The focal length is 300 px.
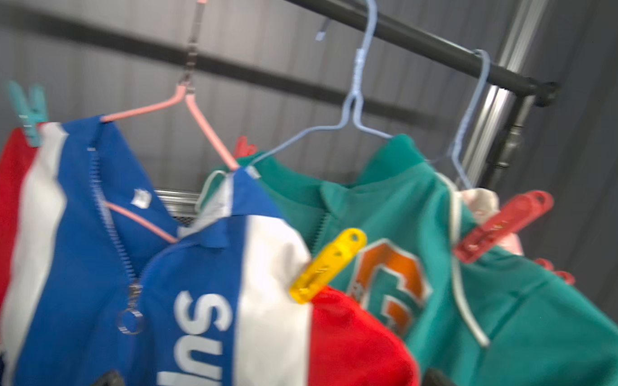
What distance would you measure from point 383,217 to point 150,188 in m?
0.202

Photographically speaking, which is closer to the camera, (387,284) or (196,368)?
(196,368)

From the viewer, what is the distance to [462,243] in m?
0.216

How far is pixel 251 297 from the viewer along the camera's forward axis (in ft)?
0.635

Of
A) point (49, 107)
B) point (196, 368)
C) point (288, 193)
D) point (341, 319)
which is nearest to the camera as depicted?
point (341, 319)

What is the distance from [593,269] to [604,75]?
308 mm

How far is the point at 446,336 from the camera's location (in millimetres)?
219

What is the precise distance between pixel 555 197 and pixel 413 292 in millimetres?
553

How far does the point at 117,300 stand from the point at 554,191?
734mm

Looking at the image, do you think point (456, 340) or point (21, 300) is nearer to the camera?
point (456, 340)

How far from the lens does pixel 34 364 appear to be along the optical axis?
24.3 cm

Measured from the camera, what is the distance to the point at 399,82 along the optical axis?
1.966 ft

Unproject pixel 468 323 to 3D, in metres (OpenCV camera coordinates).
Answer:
(0.102, 0.081, 0.209)

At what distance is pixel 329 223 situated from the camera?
27.7cm

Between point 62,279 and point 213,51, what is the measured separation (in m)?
0.323

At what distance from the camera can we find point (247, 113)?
0.468 meters

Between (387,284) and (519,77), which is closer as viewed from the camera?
(387,284)

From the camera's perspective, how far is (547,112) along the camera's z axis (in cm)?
65.8

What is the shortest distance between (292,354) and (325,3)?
0.248 m

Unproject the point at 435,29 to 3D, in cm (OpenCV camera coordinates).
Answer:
(22.3, -27.5, 60.6)

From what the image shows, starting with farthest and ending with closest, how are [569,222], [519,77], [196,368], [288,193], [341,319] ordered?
[569,222] > [519,77] > [288,193] > [196,368] > [341,319]

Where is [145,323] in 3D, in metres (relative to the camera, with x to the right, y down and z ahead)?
(-0.132, 0.099, 0.222)

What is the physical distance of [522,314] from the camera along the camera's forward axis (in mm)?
193
